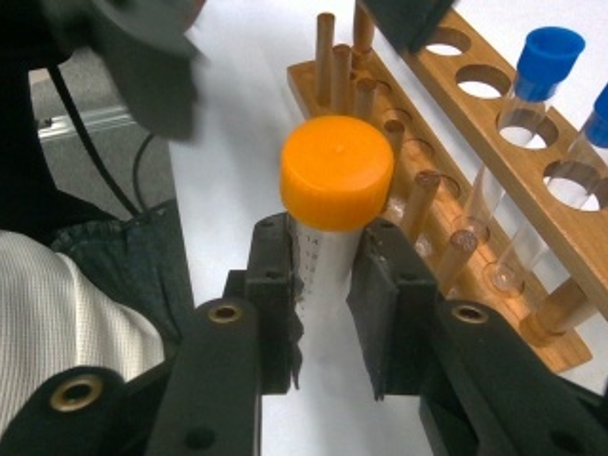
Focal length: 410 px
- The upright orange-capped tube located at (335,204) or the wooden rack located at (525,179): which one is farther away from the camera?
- the wooden rack
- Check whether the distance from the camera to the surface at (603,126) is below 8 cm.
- no
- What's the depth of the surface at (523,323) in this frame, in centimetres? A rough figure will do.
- about 19 cm
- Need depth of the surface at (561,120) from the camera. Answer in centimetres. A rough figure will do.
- about 16 cm
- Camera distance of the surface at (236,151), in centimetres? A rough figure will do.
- about 27 cm
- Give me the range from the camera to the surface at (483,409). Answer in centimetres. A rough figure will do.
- about 5 cm
